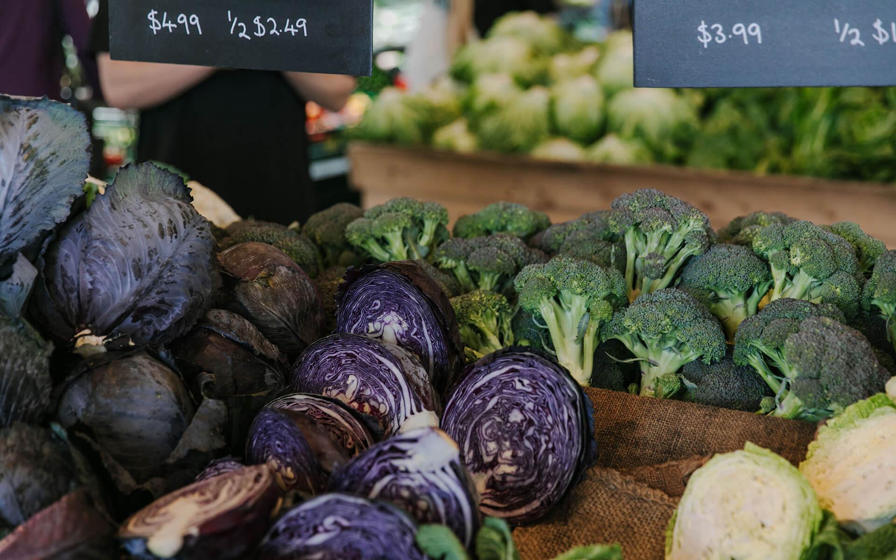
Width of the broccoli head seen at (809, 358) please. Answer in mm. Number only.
167
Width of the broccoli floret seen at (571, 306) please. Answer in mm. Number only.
111
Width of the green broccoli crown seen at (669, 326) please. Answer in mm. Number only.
130
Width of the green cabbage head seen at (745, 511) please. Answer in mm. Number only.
142
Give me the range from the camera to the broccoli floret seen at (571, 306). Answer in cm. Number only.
131.7
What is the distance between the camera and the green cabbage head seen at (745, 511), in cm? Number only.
103.0
